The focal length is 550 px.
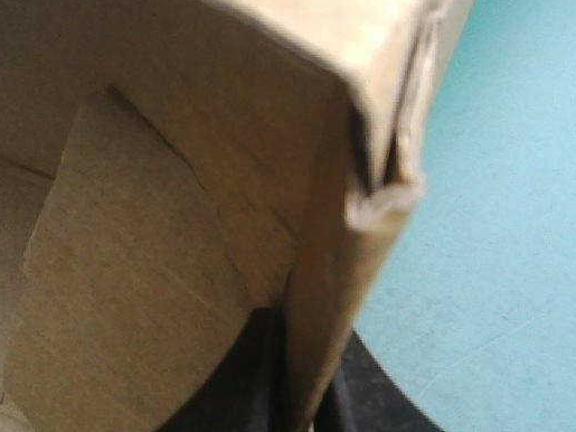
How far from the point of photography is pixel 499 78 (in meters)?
0.324

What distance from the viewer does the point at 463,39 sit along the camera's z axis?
337mm

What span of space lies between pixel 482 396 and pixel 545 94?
0.599 feet

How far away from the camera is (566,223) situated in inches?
11.01

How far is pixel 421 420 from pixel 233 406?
27 millimetres

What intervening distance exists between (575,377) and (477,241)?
0.072 metres

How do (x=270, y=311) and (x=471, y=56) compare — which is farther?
(x=471, y=56)

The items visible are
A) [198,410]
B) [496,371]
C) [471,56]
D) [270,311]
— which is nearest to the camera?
[198,410]

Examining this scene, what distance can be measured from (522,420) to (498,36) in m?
0.226

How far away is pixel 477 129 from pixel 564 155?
0.048 meters

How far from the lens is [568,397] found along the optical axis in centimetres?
23.8

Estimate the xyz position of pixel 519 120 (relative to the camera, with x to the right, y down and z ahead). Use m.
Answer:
(0.130, -0.054, 0.310)

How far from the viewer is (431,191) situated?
28.3cm

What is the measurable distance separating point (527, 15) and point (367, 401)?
1.121 ft

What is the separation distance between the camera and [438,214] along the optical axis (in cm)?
27.6

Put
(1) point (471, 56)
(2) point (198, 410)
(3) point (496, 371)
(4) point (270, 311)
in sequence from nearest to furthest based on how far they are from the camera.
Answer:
(2) point (198, 410)
(4) point (270, 311)
(3) point (496, 371)
(1) point (471, 56)

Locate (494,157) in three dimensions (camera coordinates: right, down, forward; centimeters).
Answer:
(11.1, -3.2, 29.6)

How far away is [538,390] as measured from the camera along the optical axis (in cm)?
23.9

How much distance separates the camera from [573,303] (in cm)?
25.9

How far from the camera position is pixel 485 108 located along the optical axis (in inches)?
12.29

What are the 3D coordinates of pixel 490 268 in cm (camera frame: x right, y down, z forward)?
(9.6, 2.5, 26.4)

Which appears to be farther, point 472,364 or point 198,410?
point 472,364

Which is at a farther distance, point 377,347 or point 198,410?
point 377,347
